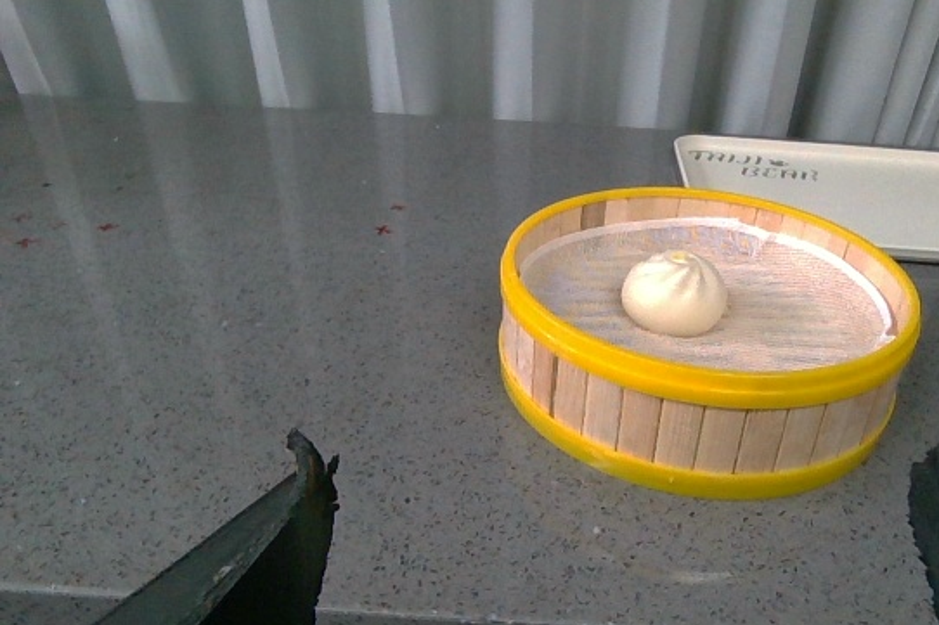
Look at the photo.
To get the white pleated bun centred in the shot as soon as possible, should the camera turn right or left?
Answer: Right
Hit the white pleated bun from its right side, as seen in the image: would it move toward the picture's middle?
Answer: Yes
